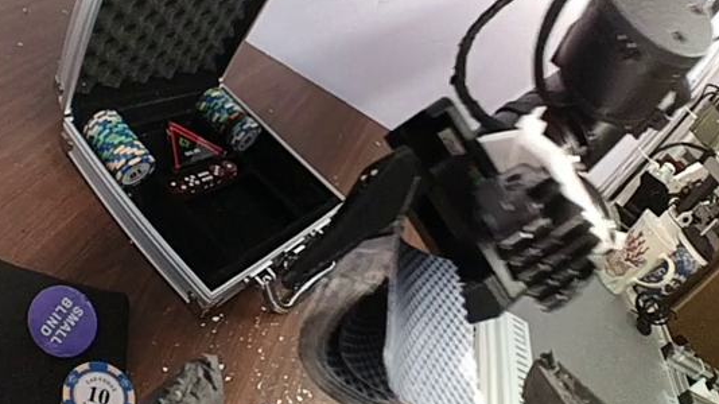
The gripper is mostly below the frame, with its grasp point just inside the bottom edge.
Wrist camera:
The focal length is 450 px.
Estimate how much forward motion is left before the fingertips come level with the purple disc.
around 9.8 cm
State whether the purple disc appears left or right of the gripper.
left
